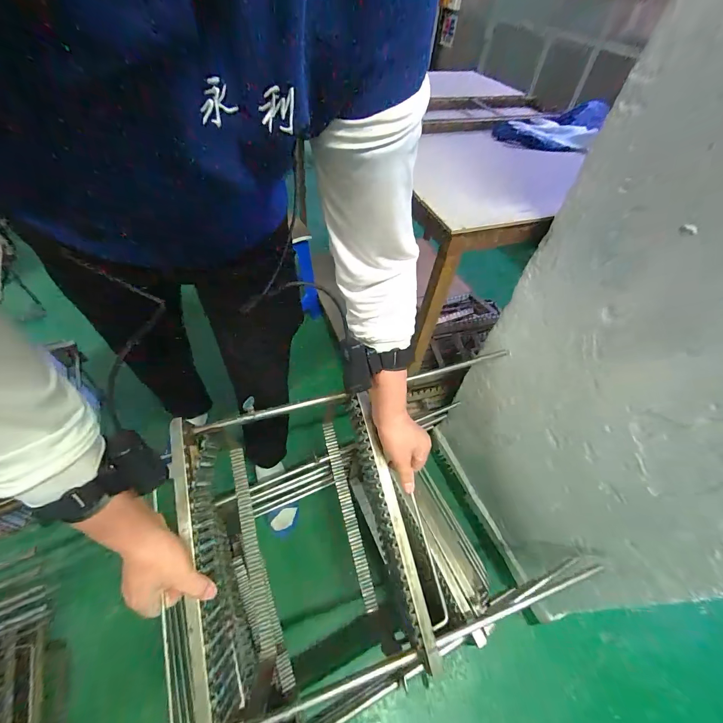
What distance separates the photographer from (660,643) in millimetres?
814

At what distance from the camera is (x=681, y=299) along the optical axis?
1.333 ft

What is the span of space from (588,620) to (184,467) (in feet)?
3.472

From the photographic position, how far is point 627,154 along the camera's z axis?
42.9 centimetres

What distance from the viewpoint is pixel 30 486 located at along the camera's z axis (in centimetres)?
28.2

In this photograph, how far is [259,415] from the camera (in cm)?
55.2

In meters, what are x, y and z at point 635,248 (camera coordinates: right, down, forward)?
(0.360, -0.148, 0.443)

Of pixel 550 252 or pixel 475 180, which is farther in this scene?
pixel 475 180

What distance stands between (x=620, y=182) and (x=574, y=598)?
2.515 feet

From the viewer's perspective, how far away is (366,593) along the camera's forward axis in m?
0.650

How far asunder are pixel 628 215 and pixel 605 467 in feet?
1.275

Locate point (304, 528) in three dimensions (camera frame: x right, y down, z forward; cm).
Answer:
(-16.9, 50.0, 101.0)

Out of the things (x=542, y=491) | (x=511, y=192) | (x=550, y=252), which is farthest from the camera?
(x=511, y=192)

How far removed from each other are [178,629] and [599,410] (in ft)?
2.237

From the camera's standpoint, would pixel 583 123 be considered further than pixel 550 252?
Yes

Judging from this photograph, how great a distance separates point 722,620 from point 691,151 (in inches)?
44.78

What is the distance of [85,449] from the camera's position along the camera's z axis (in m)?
0.309

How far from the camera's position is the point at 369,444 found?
534mm

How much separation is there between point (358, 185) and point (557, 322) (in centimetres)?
45.4

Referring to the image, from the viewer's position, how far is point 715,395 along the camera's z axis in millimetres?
400

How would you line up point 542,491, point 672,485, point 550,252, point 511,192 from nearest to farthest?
point 672,485 → point 550,252 → point 542,491 → point 511,192

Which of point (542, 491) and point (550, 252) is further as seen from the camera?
point (542, 491)

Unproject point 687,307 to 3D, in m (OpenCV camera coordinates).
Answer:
(0.390, -0.065, 0.403)
